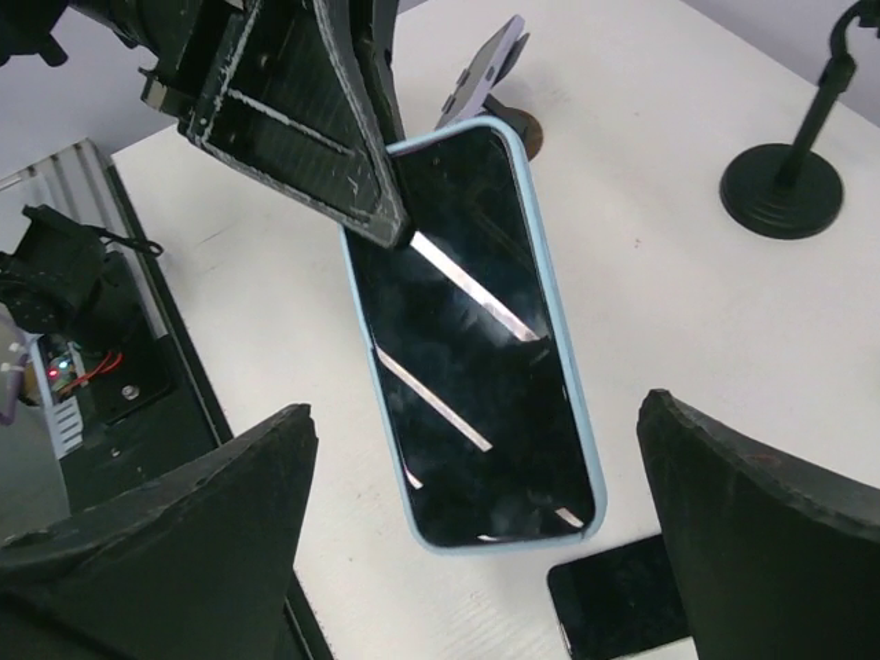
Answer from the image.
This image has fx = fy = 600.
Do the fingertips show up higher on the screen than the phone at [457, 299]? No
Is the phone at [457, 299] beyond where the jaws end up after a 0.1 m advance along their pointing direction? No
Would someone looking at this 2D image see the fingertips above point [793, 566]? Yes
